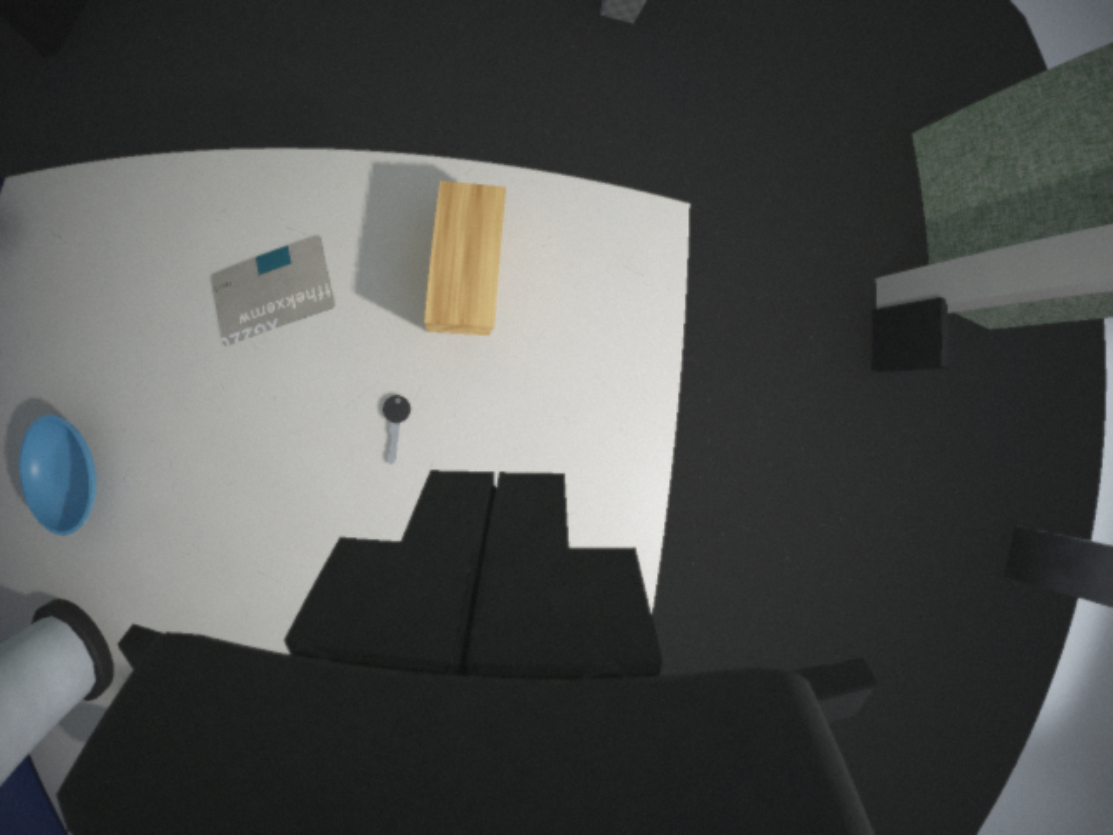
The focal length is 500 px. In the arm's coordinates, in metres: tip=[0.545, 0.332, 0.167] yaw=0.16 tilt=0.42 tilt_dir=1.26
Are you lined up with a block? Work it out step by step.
Block: at (465, 260)
Spot straight below the gripper: (463, 433)
Gap right in the picture ≈ -0.004 m
Gap up in the picture ≈ 0.103 m
Picture right, in the arm's axes = (cos(yaw), sin(yaw)) = (cos(0.16), sin(0.16)) = (0.987, 0.159)
Picture up, in the arm's axes = (-sin(yaw), cos(yaw)) = (-0.159, 0.987)
Move = gap right × picture right + gap up × picture up = -0.004 × (0.987, 0.159) + 0.103 × (-0.159, 0.987) = (-0.020, 0.101) m
Goal = tip + move = (0.545, 0.332) + (-0.020, 0.101) = (0.525, 0.433) m
Distance to move = √((-0.020)² + 0.101²) = 0.103 m
Lined up (within 0.02 m)? 0.103 ≥ 0.02, so no
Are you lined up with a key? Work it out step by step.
Key: at (395, 420)
Spot straight below the gripper: (463, 433)
Gap right in the picture ≈ -0.044 m
Gap up in the picture ≈ 0.008 m
Picture right, in the arm's axes = (cos(yaw), sin(yaw)) = (cos(0.16), sin(0.16)) = (0.987, 0.159)
Picture up, in the arm's axes = (-sin(yaw), cos(yaw)) = (-0.159, 0.987)
Move = gap right × picture right + gap up × picture up = -0.044 × (0.987, 0.159) + 0.008 × (-0.159, 0.987) = (-0.045, 0.001) m
Goal = tip + move = (0.545, 0.332) + (-0.045, 0.001) = (0.500, 0.333) m
Distance to move = √((-0.045)² + 0.001²) = 0.045 m
Lined up (within 0.02 m)? 0.045 ≥ 0.02, so no
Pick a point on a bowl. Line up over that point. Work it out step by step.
Bowl: at (58, 475)
Spot straight below the gripper: (463, 433)
Gap right in the picture ≈ -0.335 m
Gap up in the picture ≈ -0.039 m
Picture right, in the arm's axes = (cos(yaw), sin(yaw)) = (cos(0.16), sin(0.16)) = (0.987, 0.159)
Picture up, in the arm's axes = (-sin(yaw), cos(yaw)) = (-0.159, 0.987)
Move = gap right × picture right + gap up × picture up = -0.335 × (0.987, 0.159) + (-0.039) × (-0.159, 0.987) = (-0.324, -0.092) m
Goal = tip + move = (0.545, 0.332) + (-0.324, -0.092) = (0.221, 0.240) m
Distance to move = √((-0.324)² + (-0.092)²) = 0.337 m
Lined up before moving (within 0.02 m)? 0.337 ≥ 0.02, so no
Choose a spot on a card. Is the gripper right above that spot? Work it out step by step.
Card: at (272, 289)
Spot straight below the gripper: (463, 433)
Gap right in the picture ≈ -0.135 m
Gap up in the picture ≈ 0.094 m
Picture right, in the arm's axes = (cos(yaw), sin(yaw)) = (cos(0.16), sin(0.16)) = (0.987, 0.159)
Picture up, in the arm's axes = (-sin(yaw), cos(yaw)) = (-0.159, 0.987)
Move = gap right × picture right + gap up × picture up = -0.135 × (0.987, 0.159) + 0.094 × (-0.159, 0.987) = (-0.148, 0.071) m
Goal = tip + move = (0.545, 0.332) + (-0.148, 0.071) = (0.397, 0.403) m
Distance to move = √((-0.148)² + 0.071²) = 0.164 m
Lined up (within 0.02 m)? 0.164 ≥ 0.02, so no
